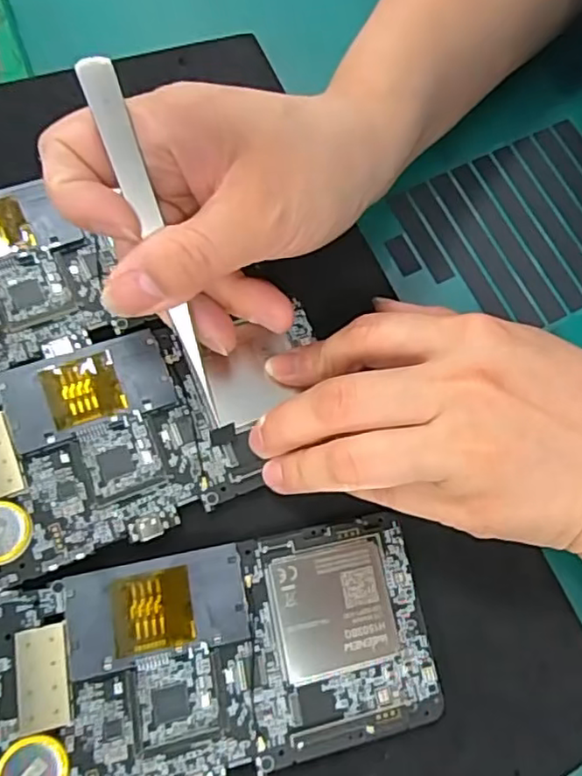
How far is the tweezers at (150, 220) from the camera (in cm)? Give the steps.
Edge pixels: (81, 58), (217, 425)
Real size across the view ≈ 13.2 cm
Apparent size = √((217 - 81)² + (425 - 58)²) = 391 px
Focal length ≈ 620 px
Depth = focal length · real size / apparent size = 620 · 13.2 / 391 = 20.9 cm
